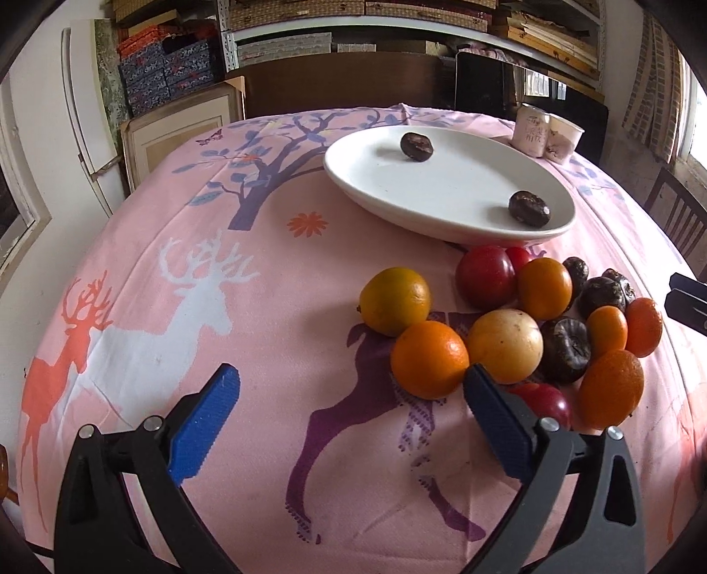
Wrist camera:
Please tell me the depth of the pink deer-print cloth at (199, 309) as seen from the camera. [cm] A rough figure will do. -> 16 cm.
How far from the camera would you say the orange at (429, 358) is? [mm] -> 109 mm.
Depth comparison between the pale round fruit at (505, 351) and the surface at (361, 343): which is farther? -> The surface at (361, 343).
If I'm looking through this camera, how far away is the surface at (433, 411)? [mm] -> 122 mm.
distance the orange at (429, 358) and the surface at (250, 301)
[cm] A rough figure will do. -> 12 cm.
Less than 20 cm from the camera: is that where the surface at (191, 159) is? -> No.
